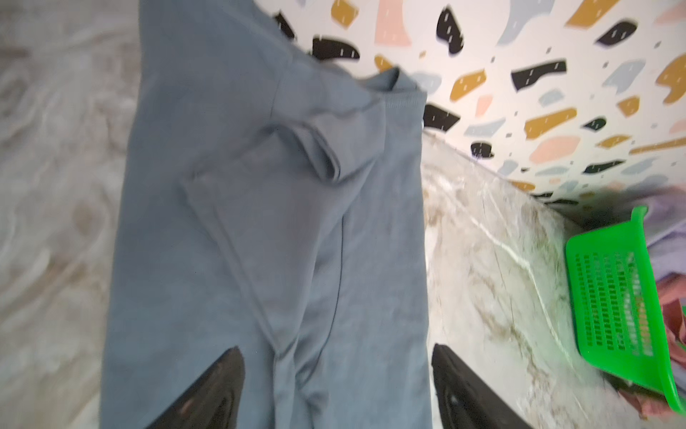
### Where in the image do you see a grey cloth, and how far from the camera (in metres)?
260,222, 0.179 m

